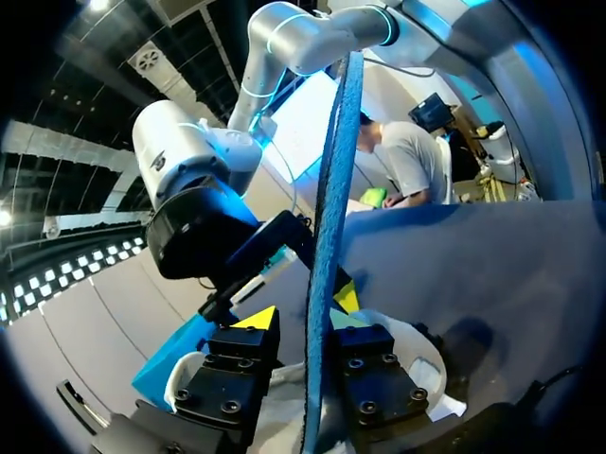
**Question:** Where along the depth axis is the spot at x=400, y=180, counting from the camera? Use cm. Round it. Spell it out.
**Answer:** eighty-two centimetres

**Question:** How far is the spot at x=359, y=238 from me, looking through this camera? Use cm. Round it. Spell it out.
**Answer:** fifty-eight centimetres

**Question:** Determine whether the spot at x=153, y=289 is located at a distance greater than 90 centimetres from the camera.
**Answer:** yes

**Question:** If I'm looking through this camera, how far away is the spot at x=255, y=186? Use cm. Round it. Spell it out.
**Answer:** two hundred twenty-eight centimetres

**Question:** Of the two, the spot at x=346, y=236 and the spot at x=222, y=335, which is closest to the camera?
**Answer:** the spot at x=222, y=335

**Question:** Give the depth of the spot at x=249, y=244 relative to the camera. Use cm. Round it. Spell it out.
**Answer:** sixteen centimetres

